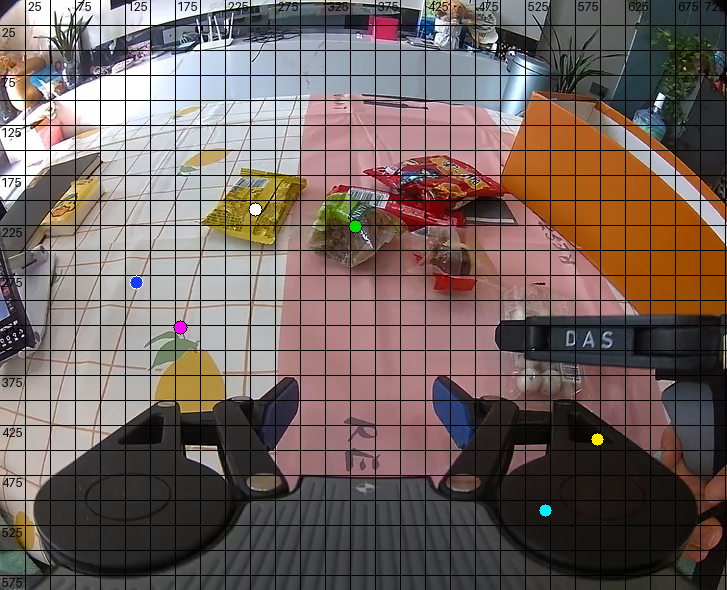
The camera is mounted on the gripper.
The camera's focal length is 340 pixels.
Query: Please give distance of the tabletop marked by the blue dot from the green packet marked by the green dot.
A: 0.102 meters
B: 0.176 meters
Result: B
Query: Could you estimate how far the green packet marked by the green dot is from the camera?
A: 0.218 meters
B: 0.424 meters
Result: A
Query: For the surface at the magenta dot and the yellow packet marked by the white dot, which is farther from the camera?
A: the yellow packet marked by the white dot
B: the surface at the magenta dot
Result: A
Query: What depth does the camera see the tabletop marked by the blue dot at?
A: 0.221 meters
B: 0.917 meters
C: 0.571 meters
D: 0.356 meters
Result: A
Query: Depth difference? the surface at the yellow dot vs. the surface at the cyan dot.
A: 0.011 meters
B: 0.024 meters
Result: B
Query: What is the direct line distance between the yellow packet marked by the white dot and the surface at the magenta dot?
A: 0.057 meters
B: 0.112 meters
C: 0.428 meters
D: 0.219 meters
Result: B
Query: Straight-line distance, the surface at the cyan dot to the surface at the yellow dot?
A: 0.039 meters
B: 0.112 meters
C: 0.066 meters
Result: A
